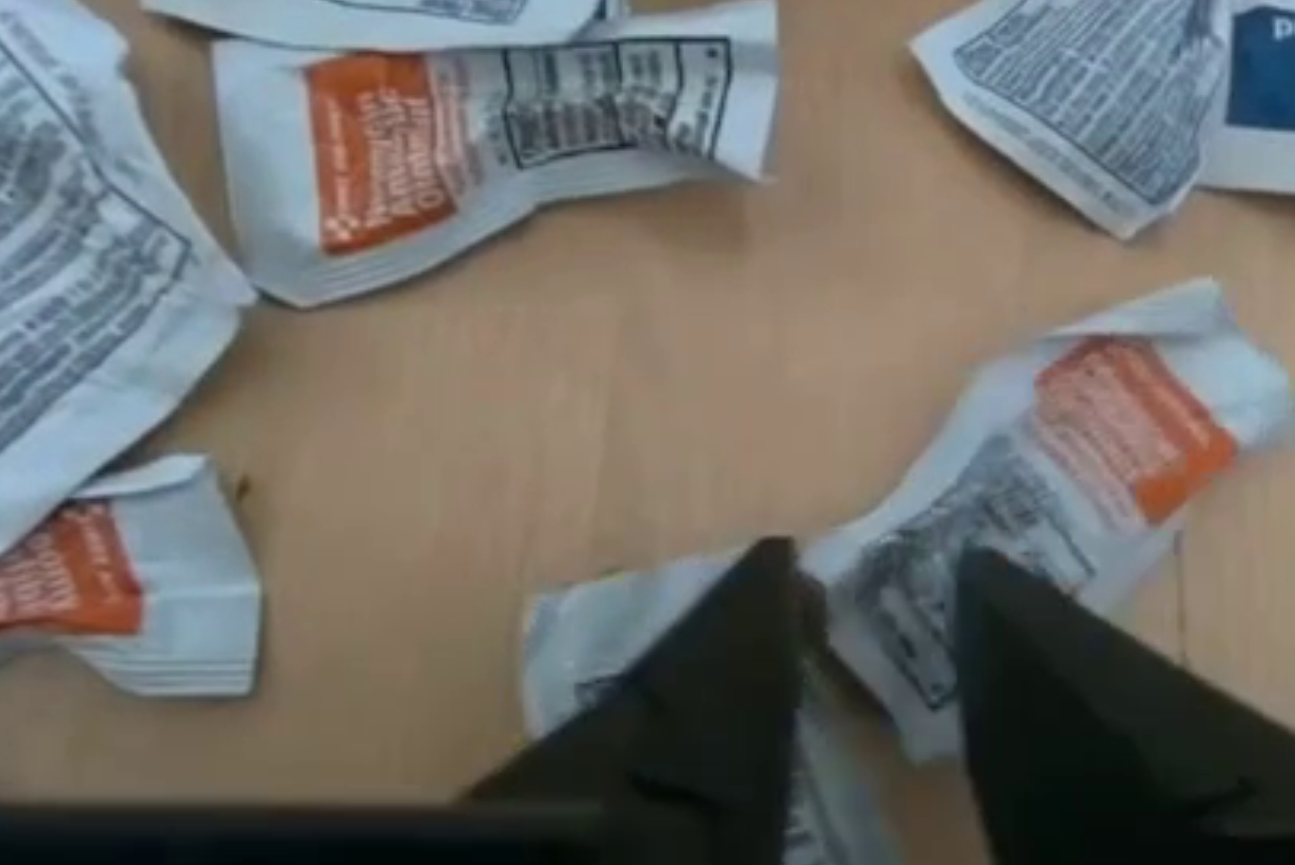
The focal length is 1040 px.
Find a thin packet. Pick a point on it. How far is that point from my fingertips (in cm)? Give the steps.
Where the fingertips would meet: pixel (876, 616), depth ~ 10.9 cm
Thin packet: pixel (400, 151), depth ~ 10.9 cm
Ahead = object depth - fingertip depth = 10.9 - 10.9 = 0.0 cm
Right of the fingertips ~ -5.0 cm
Down from the fingertips ~ -4.9 cm
Straight-line distance = sqrt(ahead**2 + right**2 + down**2) = sqrt(0.0**2 + (-5.0)**2 + (-4.9)**2) = 7.0 cm
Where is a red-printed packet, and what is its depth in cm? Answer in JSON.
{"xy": [122, 585], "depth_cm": 9.9}
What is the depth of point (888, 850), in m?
0.104
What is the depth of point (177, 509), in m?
0.101
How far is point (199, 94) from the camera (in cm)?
11.0
